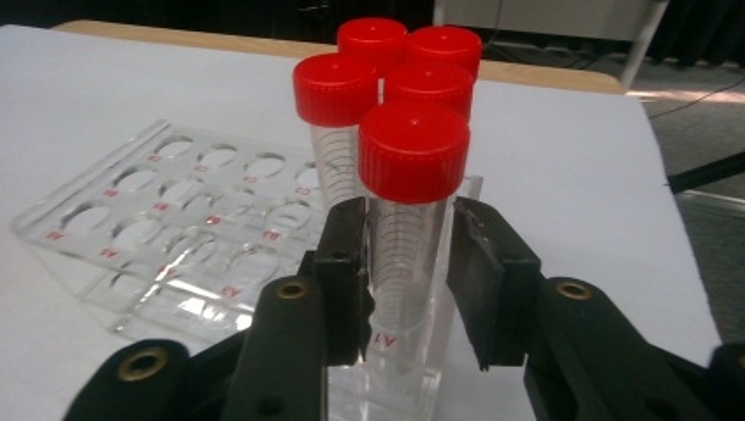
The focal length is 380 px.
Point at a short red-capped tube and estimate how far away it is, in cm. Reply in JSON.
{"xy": [436, 42], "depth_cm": 10.3}
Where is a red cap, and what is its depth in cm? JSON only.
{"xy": [415, 135], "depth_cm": 6.0}
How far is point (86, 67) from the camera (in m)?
0.424
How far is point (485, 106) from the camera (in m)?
0.333
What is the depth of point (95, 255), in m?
0.127
